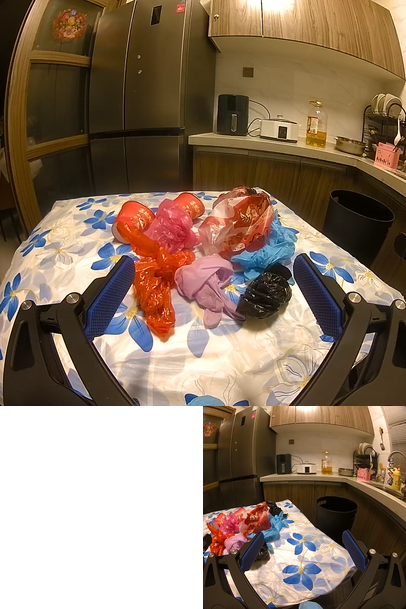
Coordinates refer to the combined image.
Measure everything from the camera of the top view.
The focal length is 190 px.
Q: Estimate the camera's range to the bin seen at 356,223. (Unit: cm) A rough figure will do. Number only.
A: 36
Q: what depth is the point at 314,119 at
(Unit: cm) A rough figure will do. Number only.
A: 109
Q: From the camera, how far is the desk seen at 67,250? (Unit: cm) A rough figure will do. Number only.
A: 31
Q: From this vantage point, how far off is the black bag seen at 266,295? (Unit: cm) A rough figure will do. Number only.
A: 22
Q: Which of the bench seen at 230,359 or the point at 293,96 is the shorter distance from the camera?
A: bench seen at 230,359
Q: Between the point at 102,274 and the black bag seen at 266,295, how far is it? (Unit: cm) A rough figure will do. Number only.
A: 25
Q: How much distance lies between the bin seen at 356,223 and the bench seen at 230,359, point to point? (Unit: cm) A rough figure will do. Number only.
A: 41
Q: Would you say the point at 252,126 lies more than 300cm from where the camera is?
A: No
